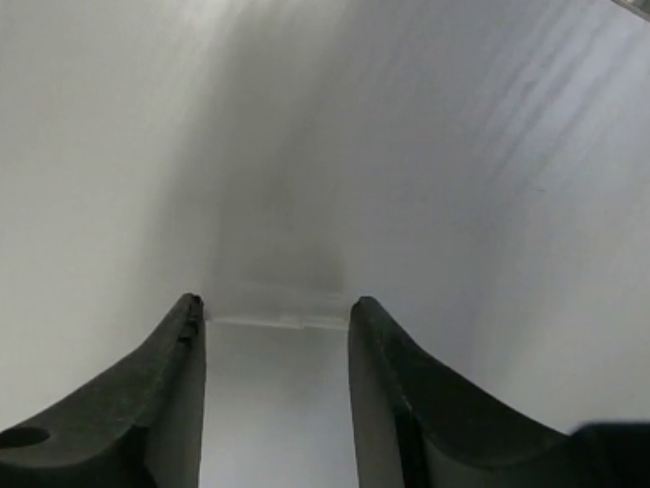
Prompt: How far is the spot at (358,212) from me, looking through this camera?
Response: Approximately 0.156 m.

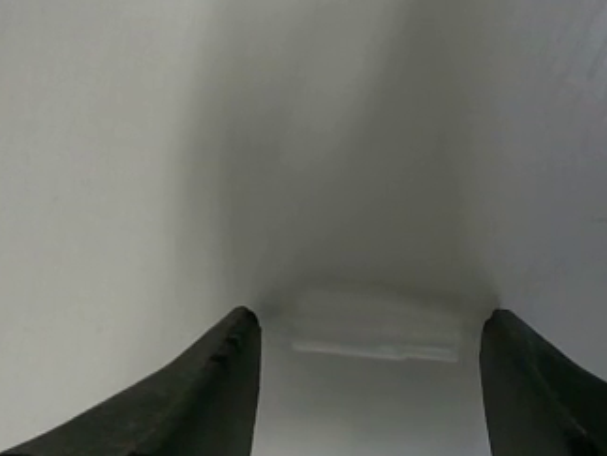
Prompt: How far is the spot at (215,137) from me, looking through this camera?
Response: Approximately 0.138 m.

